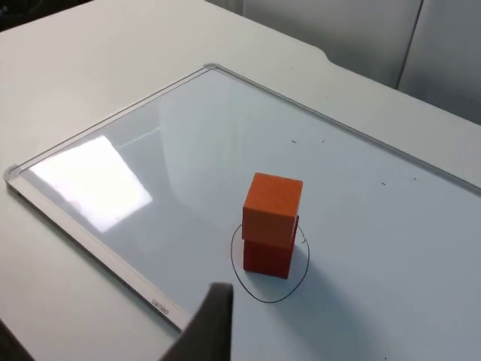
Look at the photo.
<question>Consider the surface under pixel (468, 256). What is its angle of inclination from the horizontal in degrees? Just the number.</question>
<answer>1</answer>
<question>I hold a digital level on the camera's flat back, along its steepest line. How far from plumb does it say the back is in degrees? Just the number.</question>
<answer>43</answer>
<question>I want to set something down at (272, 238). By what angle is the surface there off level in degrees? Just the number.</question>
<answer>88</answer>
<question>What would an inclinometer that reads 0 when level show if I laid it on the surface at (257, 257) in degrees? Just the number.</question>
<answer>88</answer>
